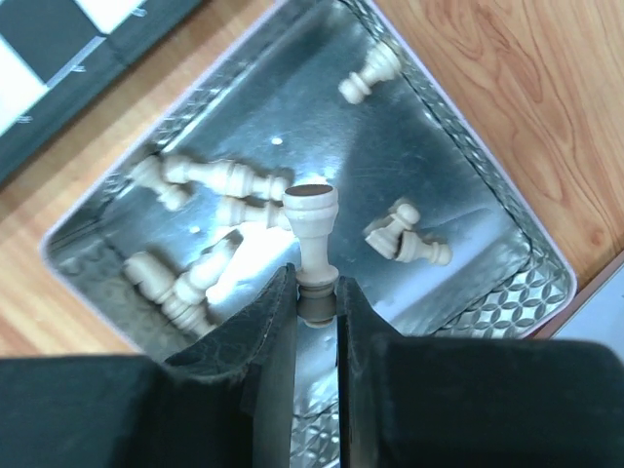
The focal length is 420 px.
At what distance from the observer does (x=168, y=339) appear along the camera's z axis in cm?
22.1

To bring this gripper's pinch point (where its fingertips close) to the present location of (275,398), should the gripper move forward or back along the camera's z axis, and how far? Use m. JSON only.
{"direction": "back", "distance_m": 0.065}

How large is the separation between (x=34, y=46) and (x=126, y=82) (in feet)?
0.12

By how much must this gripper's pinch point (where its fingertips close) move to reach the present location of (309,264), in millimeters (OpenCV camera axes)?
(-3, -7, -13)

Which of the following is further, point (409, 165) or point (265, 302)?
point (409, 165)

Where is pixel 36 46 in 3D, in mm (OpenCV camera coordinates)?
(-118, -81, 185)

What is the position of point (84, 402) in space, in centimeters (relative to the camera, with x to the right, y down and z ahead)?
(-1.7, 1.3, 3.2)

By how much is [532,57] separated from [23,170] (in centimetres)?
26.1

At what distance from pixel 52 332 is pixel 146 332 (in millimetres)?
80

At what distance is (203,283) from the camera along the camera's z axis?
0.710ft

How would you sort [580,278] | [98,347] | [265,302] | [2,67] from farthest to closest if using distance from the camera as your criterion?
[98,347], [580,278], [2,67], [265,302]

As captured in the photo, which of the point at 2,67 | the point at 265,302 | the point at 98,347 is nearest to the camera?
the point at 265,302

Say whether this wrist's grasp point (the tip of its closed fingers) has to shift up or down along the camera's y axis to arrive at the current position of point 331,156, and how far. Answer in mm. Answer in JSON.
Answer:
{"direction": "up", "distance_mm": 56}

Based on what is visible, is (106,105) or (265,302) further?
(106,105)

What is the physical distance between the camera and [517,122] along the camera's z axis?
7.91 inches

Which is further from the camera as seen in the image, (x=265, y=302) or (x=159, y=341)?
(x=159, y=341)

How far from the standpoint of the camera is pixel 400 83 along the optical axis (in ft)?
0.65

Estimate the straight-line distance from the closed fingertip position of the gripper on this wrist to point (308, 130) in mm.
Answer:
88

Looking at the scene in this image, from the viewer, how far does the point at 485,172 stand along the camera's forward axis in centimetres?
20.3

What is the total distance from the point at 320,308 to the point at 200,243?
0.11 metres

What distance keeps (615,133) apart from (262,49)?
0.581 ft

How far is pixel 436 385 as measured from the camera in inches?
1.24

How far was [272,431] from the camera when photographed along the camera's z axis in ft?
0.27

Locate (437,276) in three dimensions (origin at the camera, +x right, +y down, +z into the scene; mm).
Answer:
(68, 23, 225)

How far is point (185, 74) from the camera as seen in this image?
204 millimetres

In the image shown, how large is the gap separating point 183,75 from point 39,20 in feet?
0.20

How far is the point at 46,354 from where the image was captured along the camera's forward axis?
0.847 ft
